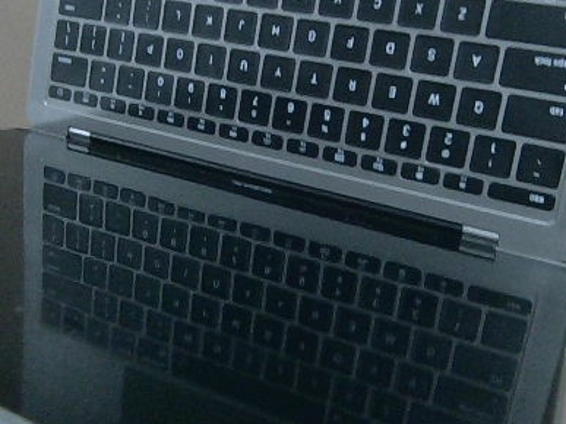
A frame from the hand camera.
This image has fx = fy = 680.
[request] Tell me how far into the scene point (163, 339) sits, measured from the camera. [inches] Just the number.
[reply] 7.2
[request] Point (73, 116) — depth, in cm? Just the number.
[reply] 37.5
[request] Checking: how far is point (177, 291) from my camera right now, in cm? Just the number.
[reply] 21.1
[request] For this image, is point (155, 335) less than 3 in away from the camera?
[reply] No
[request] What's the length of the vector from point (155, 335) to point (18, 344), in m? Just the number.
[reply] 0.034
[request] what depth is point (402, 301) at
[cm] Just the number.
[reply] 22.4
